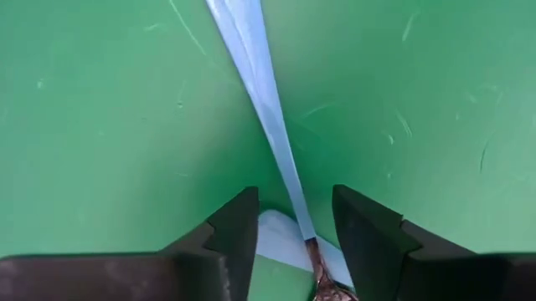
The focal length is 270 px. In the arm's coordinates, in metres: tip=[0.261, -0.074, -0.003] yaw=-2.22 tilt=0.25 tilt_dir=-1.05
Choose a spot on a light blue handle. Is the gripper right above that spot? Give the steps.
Light blue handle: pixel (266, 118)
Going straight down, the gripper lands at: (295, 200)
Gap right in the image ≈ -0.011 m
Gap up in the image ≈ 0.033 m
Image right, in the arm's axes = (cos(yaw), sin(yaw)) = (cos(-2.22), sin(-2.22)) = (-0.605, -0.797)
Image up, in the arm's axes = (-sin(yaw), cos(yaw)) = (0.797, -0.605)
Move = gap right × image right + gap up × image up = -0.011 × (-0.605, -0.797) + 0.033 × (0.797, -0.605) = (0.033, -0.011) m
Target = tip + move = (0.261, -0.074) + (0.033, -0.011) = (0.294, -0.085) m
Distance to move = √(0.033² + (-0.011)²) = 0.035 m
Lined up (within 0.02 m)? 0.035 ≥ 0.02, so no
